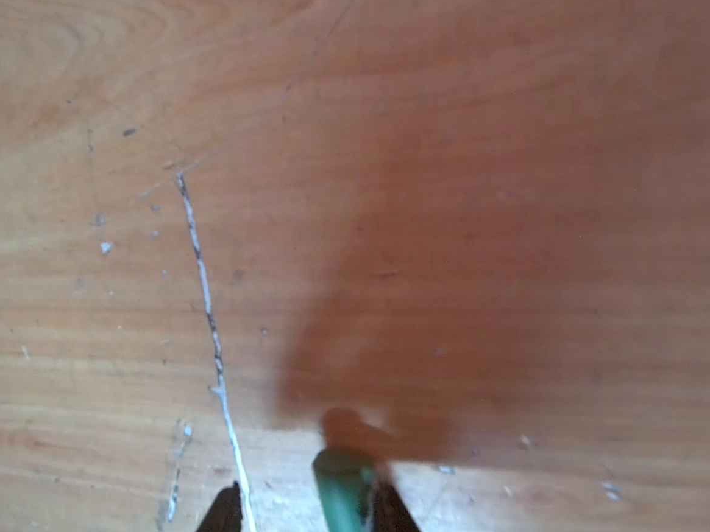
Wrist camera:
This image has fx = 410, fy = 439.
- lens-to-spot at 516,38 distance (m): 0.091
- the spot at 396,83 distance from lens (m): 0.095
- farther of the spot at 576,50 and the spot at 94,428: spot at 94,428
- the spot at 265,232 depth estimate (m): 0.102
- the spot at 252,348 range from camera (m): 0.107
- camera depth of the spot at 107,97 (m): 0.101
